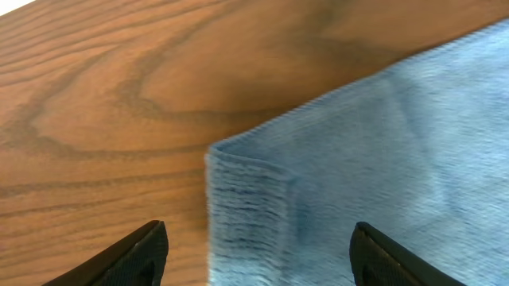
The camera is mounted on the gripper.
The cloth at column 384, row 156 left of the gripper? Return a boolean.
False

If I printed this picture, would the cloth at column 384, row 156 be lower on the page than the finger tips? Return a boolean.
False

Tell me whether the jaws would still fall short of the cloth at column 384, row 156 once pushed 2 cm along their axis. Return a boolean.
True

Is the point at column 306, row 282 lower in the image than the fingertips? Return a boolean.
True

